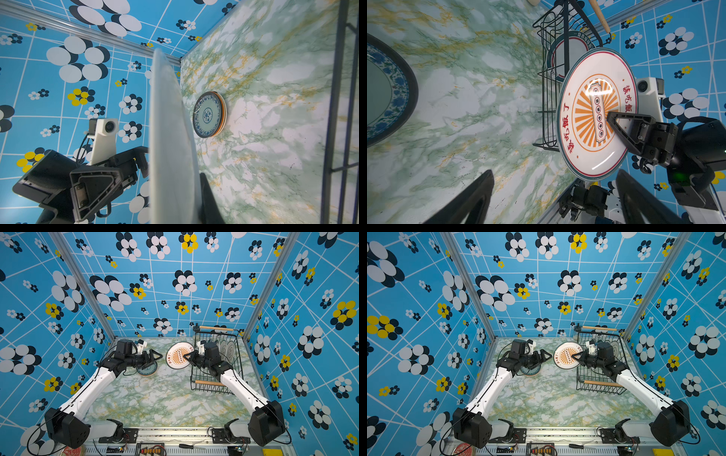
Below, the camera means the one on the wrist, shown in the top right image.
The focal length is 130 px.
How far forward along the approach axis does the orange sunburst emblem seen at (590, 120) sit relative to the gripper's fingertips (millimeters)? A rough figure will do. 93 mm
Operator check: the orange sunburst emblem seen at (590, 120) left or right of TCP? right
